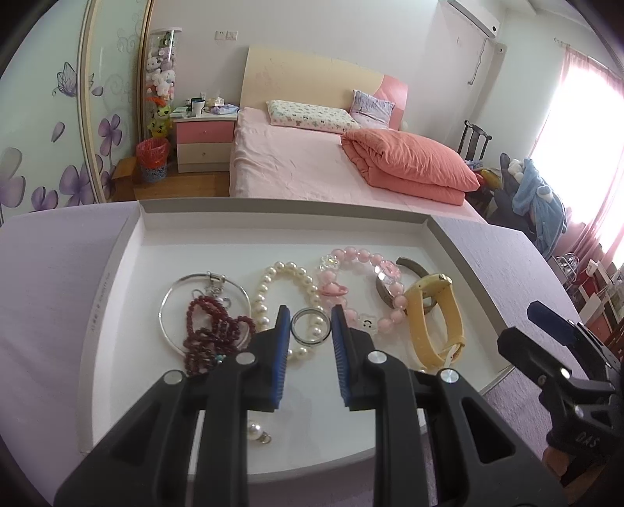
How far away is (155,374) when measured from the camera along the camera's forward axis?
0.114 meters

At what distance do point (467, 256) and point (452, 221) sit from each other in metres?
0.092

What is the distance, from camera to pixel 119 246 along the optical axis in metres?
0.143

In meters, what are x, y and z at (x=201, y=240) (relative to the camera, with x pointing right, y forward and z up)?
(-0.098, 0.200, 0.012)

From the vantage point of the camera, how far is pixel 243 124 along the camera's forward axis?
4.407 ft

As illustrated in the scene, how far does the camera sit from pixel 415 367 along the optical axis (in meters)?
0.158

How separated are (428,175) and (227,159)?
1.383m

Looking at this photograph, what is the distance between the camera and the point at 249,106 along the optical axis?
5.236 feet

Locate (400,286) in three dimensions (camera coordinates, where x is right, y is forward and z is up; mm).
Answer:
(74, 189, -27)

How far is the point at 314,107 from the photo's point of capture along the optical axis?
1.606 meters

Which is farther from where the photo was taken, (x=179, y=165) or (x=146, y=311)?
(x=179, y=165)

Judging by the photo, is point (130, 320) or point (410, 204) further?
point (410, 204)

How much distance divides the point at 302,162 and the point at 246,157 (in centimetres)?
26.7

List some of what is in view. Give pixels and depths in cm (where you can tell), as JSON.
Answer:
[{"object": "nightstand", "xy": [203, 140], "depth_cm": 146.9}, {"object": "pink bed", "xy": [312, 156], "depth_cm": 115.6}, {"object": "red bin", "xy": [154, 156], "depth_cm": 130.9}, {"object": "pearl bracelet", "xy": [269, 296]}, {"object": "white shallow tray", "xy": [129, 281], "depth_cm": 15.1}, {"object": "pink bead bracelet", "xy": [359, 257]}]

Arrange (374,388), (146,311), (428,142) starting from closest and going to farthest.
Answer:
(374,388) < (146,311) < (428,142)

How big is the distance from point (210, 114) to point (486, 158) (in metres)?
2.774

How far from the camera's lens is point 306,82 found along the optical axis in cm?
156.9

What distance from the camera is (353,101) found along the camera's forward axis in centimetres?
172.1
